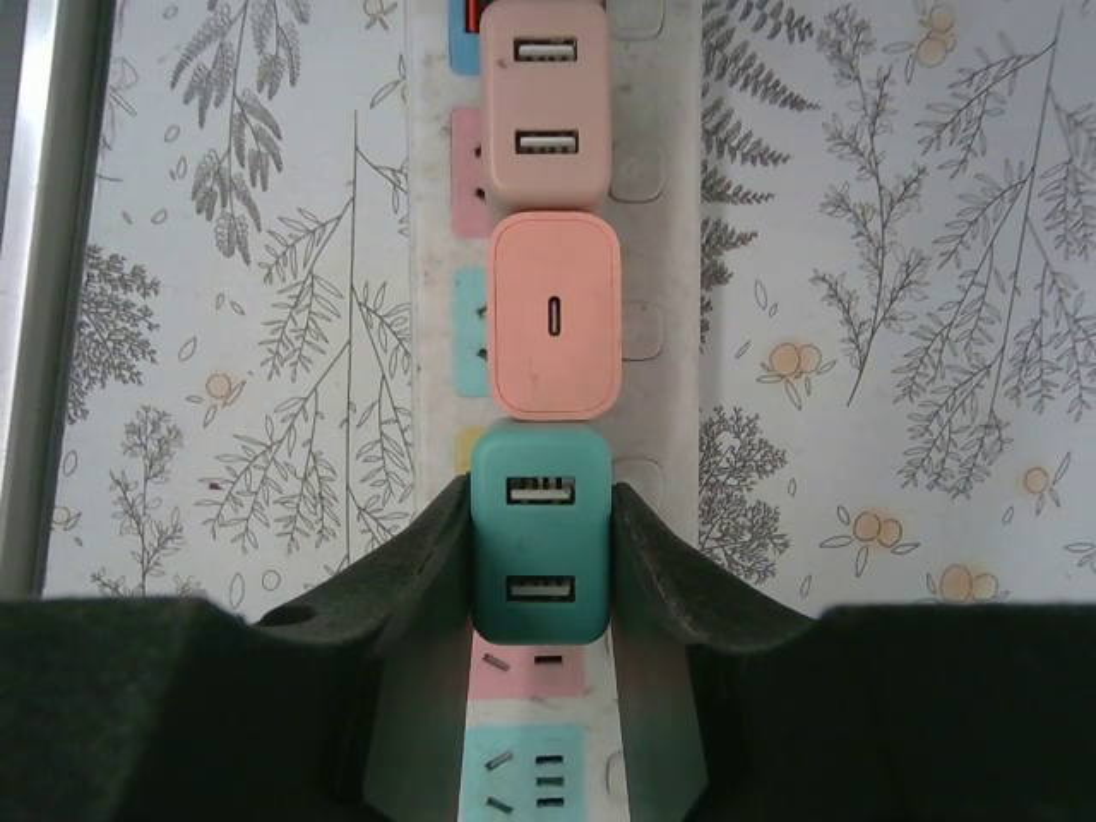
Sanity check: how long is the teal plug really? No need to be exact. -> 40 mm
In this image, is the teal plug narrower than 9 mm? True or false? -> false
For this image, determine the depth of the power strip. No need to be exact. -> 178 mm
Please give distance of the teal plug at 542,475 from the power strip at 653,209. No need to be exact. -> 89 mm
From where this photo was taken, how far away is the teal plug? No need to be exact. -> 124 mm
